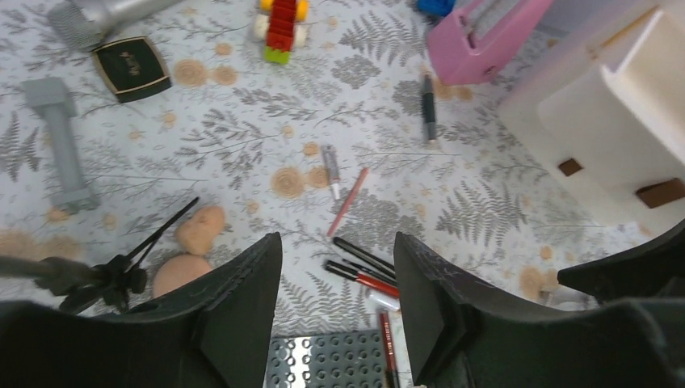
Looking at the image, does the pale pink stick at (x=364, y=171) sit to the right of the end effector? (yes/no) yes
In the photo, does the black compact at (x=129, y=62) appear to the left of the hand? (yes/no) yes
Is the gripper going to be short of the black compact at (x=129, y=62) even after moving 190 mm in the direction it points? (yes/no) yes
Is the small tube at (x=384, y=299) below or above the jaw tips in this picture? below
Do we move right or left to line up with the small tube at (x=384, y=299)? right
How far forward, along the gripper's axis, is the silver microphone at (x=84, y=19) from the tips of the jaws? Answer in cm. approximately 29.8 cm
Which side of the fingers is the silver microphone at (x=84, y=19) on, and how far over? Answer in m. 0.274 m to the left
